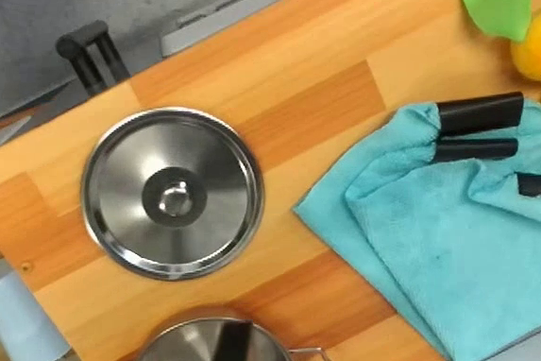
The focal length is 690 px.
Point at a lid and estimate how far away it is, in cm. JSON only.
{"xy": [171, 182], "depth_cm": 38.2}
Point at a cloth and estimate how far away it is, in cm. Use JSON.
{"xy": [481, 258], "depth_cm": 40.3}
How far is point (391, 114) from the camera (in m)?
0.389
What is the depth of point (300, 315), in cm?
42.9
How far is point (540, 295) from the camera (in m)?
0.405
